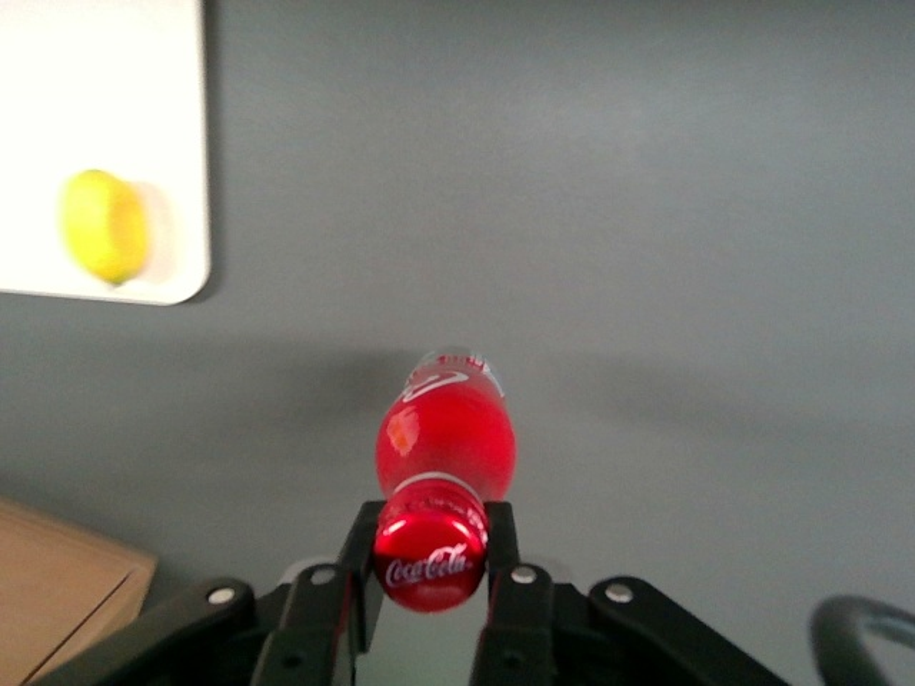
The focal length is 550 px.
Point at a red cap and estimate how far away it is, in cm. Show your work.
Pixel: (431, 539)
Edge pixels: (431, 479), (431, 610)
Apparent span = 610 - 479 = 131 px
Actual span ≈ 3.0 cm
Depth = focal length × actual span / apparent span = 550 × 3.0 / 131 = 12.6 cm
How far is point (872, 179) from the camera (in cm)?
42.5
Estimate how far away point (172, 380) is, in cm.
46.2
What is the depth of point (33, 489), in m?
0.486
